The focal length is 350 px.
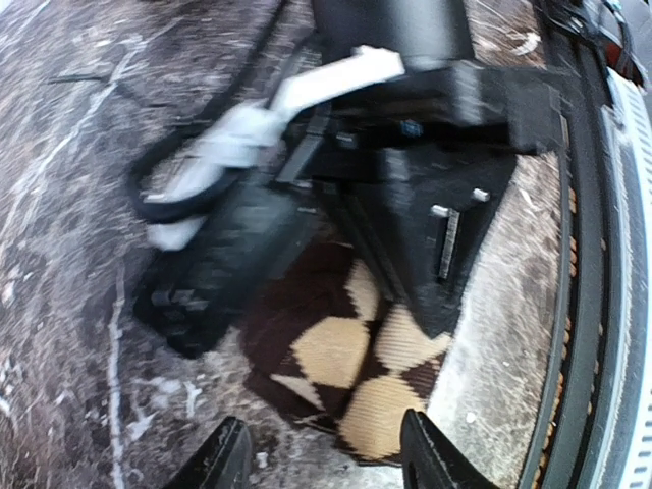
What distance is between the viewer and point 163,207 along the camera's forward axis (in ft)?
0.228

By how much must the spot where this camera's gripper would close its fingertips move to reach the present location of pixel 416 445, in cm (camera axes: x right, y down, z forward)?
(2.2, -0.3, -1.7)

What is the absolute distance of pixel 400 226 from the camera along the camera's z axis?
0.310ft

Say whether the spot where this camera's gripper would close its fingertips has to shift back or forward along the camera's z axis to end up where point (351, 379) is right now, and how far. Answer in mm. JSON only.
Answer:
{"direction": "forward", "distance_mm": 49}

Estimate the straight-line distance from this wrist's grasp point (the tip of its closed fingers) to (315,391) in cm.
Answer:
5.5

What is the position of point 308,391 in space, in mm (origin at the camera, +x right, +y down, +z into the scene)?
(-4, 65, 146)

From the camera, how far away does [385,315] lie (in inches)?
5.79

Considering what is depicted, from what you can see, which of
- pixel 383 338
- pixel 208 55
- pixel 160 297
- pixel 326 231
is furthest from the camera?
pixel 208 55

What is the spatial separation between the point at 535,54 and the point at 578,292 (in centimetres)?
20.6

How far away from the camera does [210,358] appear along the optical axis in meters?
0.161

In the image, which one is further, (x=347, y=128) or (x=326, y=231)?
(x=326, y=231)

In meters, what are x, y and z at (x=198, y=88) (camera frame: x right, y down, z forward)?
(-0.081, -0.107, 0.212)

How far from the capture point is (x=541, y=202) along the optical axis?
18.8 cm

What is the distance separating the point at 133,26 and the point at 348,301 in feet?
0.969

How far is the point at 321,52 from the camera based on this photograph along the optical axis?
0.091 meters

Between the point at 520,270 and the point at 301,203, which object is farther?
the point at 520,270

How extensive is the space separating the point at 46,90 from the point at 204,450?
12.56 inches

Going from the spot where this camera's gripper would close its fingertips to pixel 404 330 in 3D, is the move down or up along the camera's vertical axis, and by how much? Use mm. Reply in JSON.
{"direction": "up", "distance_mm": 18}

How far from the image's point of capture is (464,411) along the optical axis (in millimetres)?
152

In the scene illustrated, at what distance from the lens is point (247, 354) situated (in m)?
0.161

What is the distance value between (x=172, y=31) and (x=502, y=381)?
33.8cm

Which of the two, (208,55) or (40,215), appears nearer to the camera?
(40,215)

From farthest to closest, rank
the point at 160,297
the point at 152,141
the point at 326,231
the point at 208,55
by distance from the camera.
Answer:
1. the point at 208,55
2. the point at 152,141
3. the point at 326,231
4. the point at 160,297

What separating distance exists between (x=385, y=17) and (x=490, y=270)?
0.470 feet

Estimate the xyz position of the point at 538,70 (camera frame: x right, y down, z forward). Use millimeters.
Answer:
(58, -46, 71)

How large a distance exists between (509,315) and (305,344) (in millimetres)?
111

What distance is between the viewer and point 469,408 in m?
0.153
